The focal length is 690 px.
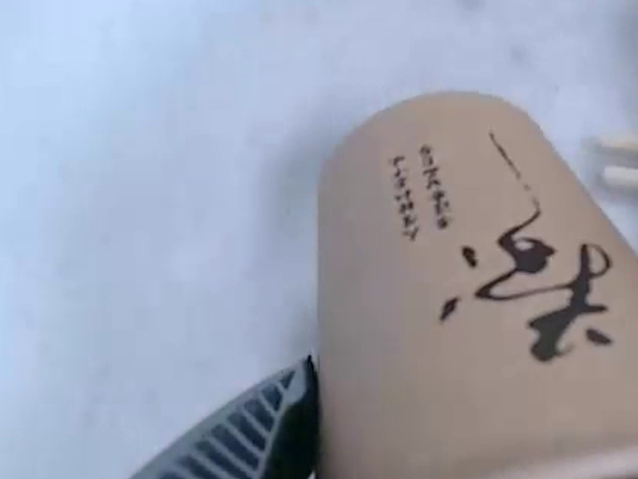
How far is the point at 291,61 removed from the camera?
20.2cm

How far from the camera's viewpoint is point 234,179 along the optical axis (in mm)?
203

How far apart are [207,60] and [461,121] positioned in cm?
10.4

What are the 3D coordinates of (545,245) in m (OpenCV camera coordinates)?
(0.034, 0.001, 0.102)

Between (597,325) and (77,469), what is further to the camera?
(77,469)

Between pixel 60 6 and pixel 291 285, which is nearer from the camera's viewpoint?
pixel 291 285

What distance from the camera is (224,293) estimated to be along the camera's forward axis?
200 mm

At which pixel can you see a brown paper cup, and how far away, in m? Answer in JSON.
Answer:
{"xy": [525, 334], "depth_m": 0.089}

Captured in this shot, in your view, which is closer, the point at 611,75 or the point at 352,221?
the point at 352,221

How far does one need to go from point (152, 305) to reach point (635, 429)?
157 mm

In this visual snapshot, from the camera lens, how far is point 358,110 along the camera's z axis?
0.633 ft

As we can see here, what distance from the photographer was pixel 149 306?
0.681 ft

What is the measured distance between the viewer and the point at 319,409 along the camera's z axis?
11.7cm

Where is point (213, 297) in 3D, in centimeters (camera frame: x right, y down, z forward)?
(-3.0, 1.7, 20.1)

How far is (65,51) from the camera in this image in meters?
0.232

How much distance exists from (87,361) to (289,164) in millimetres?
86

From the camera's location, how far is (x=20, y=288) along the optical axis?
0.738ft
